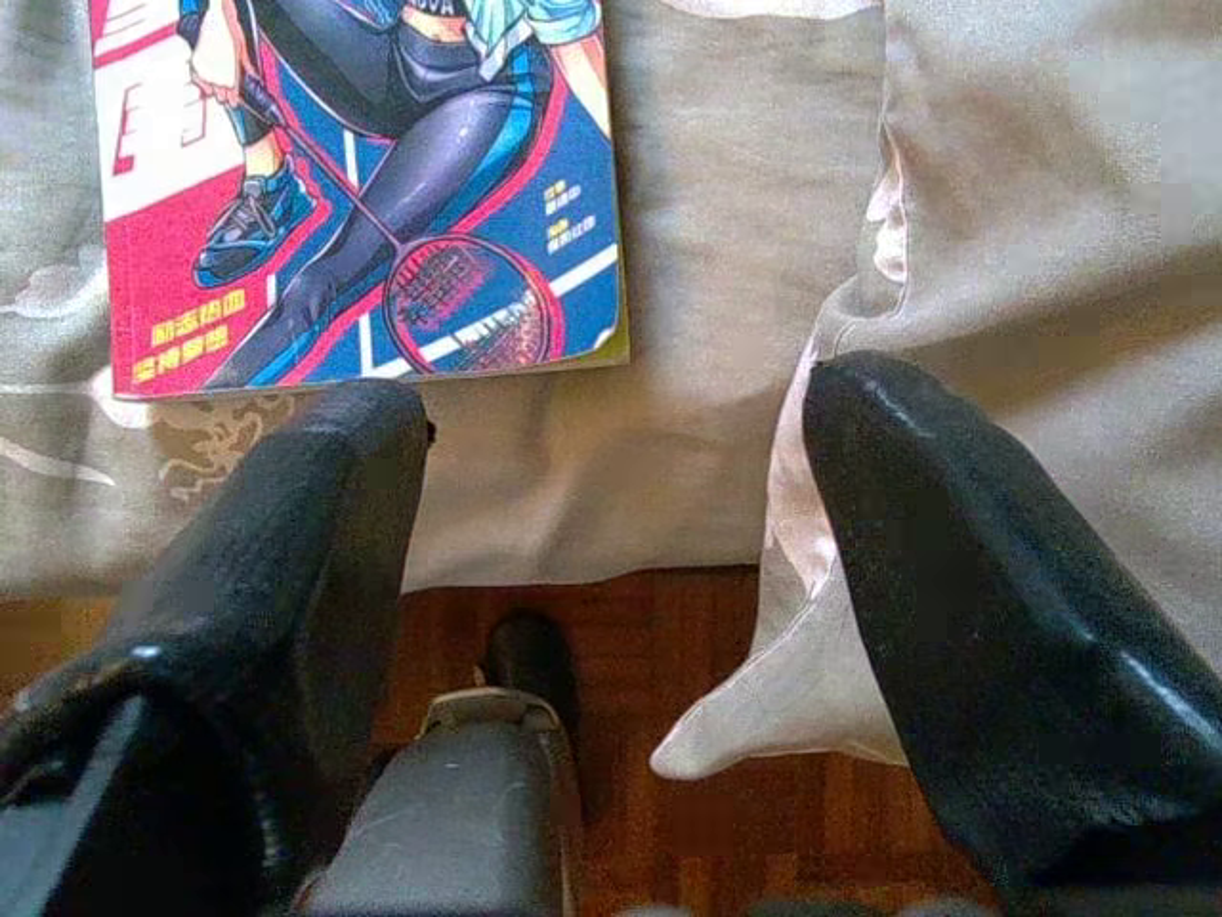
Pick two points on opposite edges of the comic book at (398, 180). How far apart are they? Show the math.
Actual size ≈ 15.4 cm
Opposite edges: (104, 200), (614, 166)
Size in the image = √((614 − 104)² + (200 − 166)²) = 511 px
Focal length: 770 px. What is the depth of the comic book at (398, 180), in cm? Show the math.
Distance from the camera = focal length × actual size ÷ size in the image = 770 × 15.4 ÷ 511 = 23.2 cm
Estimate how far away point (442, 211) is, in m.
0.23
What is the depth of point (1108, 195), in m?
0.14
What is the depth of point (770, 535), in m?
0.23
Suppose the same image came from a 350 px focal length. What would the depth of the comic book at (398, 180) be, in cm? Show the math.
Distance from the camera = focal length × actual size ÷ size in the image = 350 × 15.4 ÷ 511 = 10.5 cm
